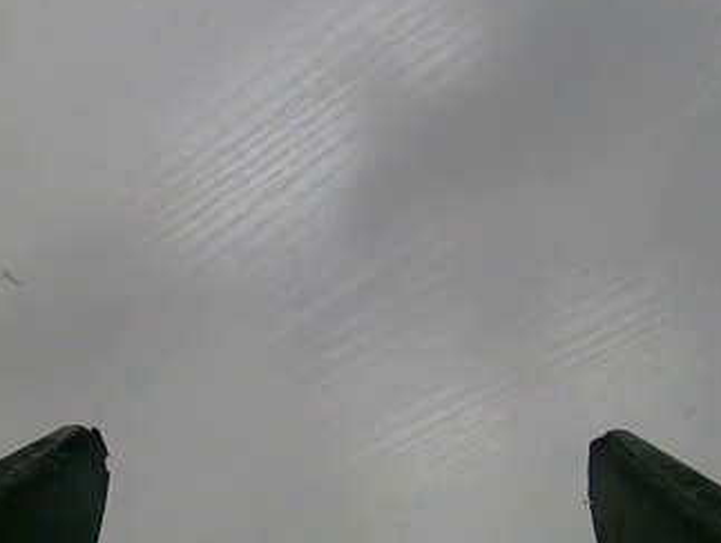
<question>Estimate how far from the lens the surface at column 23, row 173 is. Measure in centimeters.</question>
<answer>Somewhere near 27.4 cm.</answer>
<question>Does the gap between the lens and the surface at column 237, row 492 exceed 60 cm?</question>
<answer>No.</answer>
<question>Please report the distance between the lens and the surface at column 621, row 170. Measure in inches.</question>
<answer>9.7 in.</answer>
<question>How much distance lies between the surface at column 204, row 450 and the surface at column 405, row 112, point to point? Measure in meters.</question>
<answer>Somewhere around 0.129 m.</answer>
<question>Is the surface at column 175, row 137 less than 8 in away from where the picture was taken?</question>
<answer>No.</answer>
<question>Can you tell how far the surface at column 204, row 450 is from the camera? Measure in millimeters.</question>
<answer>It's roughly 290 mm from the lens.</answer>
